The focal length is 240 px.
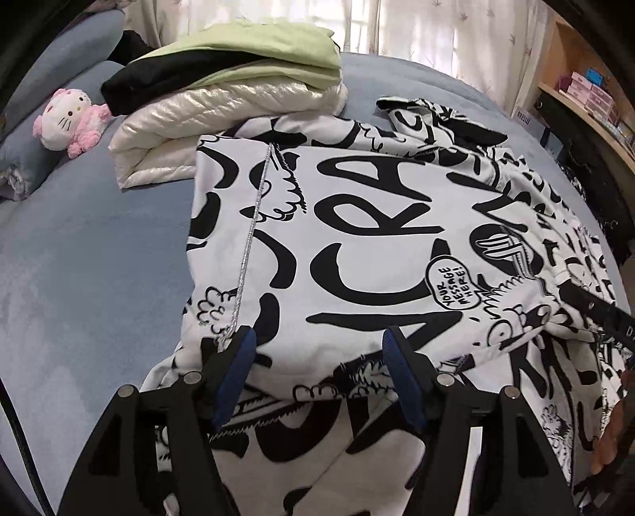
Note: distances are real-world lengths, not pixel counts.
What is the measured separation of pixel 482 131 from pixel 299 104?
14.02 inches

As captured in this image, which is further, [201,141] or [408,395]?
[201,141]

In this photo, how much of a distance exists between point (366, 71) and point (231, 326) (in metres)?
0.75

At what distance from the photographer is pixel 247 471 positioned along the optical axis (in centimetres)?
9.3

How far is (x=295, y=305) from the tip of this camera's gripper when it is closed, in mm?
23

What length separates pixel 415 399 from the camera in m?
0.07

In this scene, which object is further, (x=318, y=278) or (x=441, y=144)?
(x=441, y=144)

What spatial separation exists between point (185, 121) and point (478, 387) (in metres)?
0.33

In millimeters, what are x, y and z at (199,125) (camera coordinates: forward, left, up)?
(186, 113, 138)

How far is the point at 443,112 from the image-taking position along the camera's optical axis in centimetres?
38.8

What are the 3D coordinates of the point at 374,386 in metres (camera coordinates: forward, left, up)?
(0.124, -0.033, -0.066)

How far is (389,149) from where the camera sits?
21.7cm

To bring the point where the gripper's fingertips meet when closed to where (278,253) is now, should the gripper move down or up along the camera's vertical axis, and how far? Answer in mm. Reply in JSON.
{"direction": "up", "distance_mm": 46}

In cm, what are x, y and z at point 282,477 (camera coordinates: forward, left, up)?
(9.4, 1.8, -11.1)

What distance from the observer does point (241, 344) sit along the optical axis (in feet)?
0.31

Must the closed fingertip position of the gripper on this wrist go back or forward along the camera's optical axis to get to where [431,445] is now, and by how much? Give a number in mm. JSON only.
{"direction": "back", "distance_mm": 82}

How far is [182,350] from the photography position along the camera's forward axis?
117 millimetres

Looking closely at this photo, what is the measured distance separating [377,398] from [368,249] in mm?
104

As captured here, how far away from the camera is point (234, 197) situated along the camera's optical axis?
0.618 feet

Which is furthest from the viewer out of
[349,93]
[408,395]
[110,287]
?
[349,93]

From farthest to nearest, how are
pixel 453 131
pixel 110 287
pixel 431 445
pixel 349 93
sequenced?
pixel 349 93, pixel 453 131, pixel 110 287, pixel 431 445

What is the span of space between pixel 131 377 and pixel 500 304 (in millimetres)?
276

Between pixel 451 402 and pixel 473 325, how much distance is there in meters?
0.10

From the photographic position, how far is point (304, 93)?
0.18 meters

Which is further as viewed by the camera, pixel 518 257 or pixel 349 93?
pixel 349 93

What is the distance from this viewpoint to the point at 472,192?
214 millimetres

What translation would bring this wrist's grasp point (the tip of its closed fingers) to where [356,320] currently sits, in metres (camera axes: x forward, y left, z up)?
(0.015, -0.025, 0.004)
